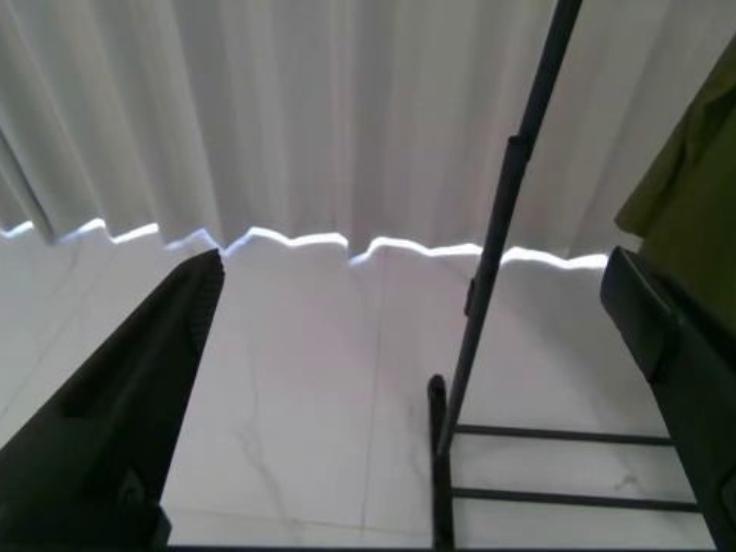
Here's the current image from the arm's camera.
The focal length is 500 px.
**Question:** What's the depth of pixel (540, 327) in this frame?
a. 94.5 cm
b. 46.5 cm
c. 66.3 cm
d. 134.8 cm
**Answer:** d. 134.8 cm

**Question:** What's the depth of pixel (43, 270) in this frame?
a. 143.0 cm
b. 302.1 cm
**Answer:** a. 143.0 cm

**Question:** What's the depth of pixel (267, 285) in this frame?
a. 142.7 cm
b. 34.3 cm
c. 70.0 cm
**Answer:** a. 142.7 cm

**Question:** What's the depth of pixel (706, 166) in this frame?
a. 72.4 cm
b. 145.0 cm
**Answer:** a. 72.4 cm

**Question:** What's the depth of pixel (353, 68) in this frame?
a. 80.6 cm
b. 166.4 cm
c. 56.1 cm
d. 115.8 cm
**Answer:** d. 115.8 cm

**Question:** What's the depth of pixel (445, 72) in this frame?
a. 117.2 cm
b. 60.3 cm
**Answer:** a. 117.2 cm

